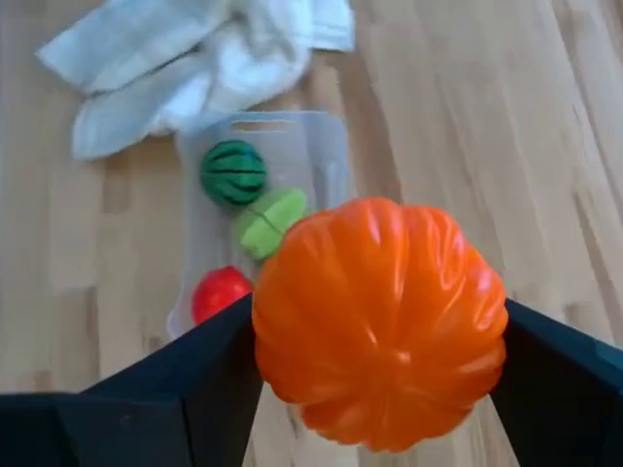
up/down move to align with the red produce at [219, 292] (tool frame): down: 10.8 cm
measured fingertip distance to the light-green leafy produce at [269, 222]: 26.9 cm
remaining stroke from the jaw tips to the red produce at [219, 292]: 21.0 cm
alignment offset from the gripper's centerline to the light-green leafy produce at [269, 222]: left: 6.8 cm, down: 6.2 cm
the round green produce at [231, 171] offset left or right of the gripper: left: 10.1 cm
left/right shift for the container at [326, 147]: left: 1.9 cm
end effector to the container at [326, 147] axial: 34.6 cm
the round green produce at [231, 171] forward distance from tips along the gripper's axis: 27.1 cm
